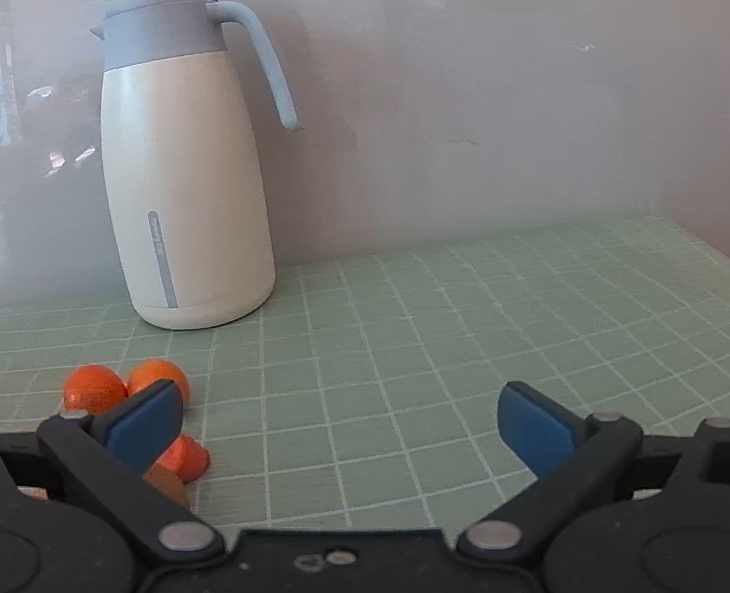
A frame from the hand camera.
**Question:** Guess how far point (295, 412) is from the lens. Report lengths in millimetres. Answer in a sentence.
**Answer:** Measured from the camera, point (295, 412) is 302 millimetres away.

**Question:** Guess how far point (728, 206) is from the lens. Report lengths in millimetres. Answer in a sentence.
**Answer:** Measured from the camera, point (728, 206) is 587 millimetres away.

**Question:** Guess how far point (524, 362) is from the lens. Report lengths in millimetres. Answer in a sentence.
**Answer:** Measured from the camera, point (524, 362) is 329 millimetres away.

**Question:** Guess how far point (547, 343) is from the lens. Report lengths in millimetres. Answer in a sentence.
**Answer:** Measured from the camera, point (547, 343) is 346 millimetres away.

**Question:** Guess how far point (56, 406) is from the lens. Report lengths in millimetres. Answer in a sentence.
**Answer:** Measured from the camera, point (56, 406) is 309 millimetres away.

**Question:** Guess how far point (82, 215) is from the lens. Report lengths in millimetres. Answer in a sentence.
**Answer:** Measured from the camera, point (82, 215) is 459 millimetres away.

